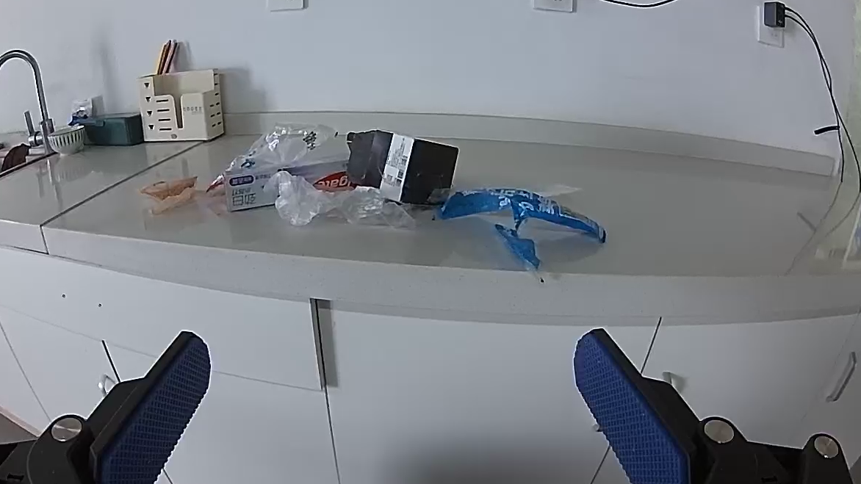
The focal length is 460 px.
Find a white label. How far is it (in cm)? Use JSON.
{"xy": [394, 170], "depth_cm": 54.0}
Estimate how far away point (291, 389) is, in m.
0.566
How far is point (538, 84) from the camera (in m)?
0.900
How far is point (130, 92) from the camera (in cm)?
107.6
